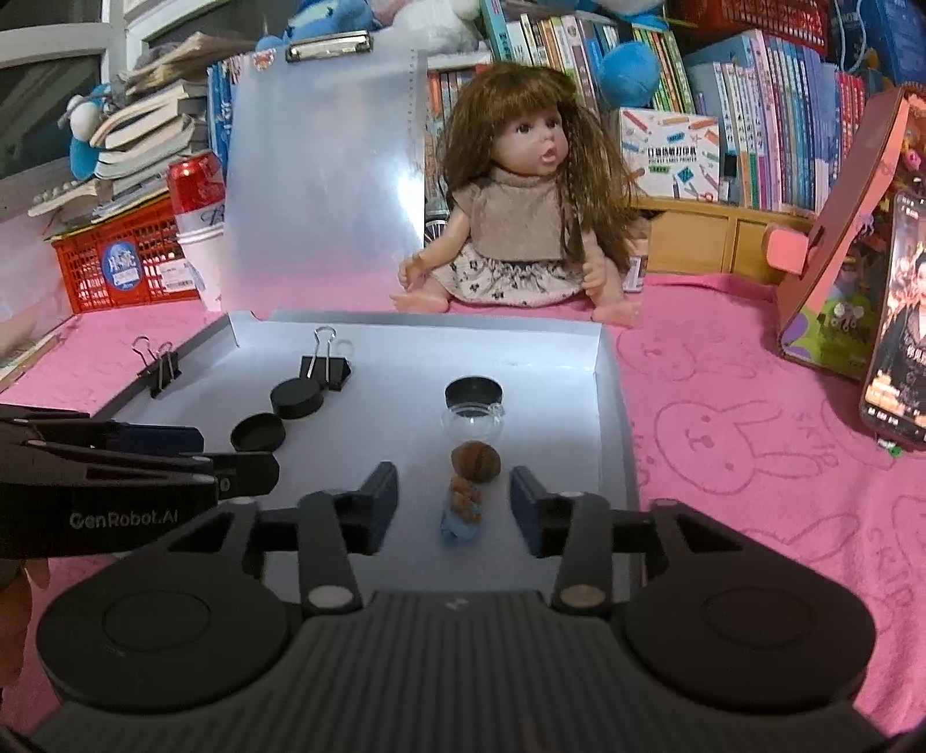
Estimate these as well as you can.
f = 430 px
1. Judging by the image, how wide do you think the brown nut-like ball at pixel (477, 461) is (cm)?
2.3 centimeters
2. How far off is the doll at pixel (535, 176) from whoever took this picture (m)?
0.339 meters
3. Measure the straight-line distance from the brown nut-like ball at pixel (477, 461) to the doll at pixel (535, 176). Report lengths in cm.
25.9 centimeters
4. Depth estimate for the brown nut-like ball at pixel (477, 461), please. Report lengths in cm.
19.2 centimeters
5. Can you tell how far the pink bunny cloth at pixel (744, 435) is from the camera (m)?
0.212 meters
